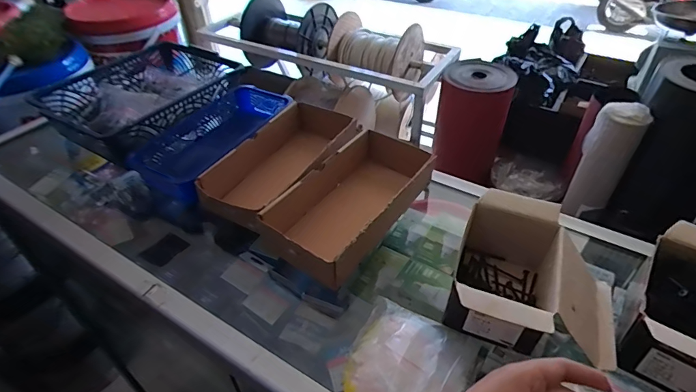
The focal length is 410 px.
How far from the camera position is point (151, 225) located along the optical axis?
0.70 meters

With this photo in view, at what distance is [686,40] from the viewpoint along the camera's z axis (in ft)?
4.53

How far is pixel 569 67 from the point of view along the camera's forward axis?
1635mm

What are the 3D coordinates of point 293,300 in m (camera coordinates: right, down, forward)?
(-0.080, 0.155, 0.603)

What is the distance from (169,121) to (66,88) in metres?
0.24

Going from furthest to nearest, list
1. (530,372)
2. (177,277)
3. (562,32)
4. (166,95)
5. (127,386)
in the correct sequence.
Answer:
1. (562,32)
2. (127,386)
3. (166,95)
4. (177,277)
5. (530,372)

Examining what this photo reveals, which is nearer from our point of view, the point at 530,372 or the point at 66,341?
the point at 530,372

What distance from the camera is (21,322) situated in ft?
4.08

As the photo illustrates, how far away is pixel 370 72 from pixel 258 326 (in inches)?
40.52

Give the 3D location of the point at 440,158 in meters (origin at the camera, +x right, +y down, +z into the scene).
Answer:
(0.347, -0.140, 1.529)

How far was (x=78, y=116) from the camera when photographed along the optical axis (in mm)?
742

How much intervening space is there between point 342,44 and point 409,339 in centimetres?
131.1

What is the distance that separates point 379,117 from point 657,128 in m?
1.21

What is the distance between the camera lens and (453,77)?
1404 millimetres

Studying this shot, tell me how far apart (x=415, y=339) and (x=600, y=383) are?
16.1cm

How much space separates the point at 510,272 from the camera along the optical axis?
1.588 feet

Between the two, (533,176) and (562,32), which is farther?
(562,32)

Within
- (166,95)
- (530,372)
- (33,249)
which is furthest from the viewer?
(33,249)

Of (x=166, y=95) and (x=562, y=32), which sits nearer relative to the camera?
(x=166, y=95)

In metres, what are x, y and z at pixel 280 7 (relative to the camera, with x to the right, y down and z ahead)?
(-0.288, -0.801, 1.728)

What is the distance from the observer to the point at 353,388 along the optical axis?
0.38m

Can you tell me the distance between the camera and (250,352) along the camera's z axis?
413 mm

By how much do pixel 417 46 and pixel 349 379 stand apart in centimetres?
132.3
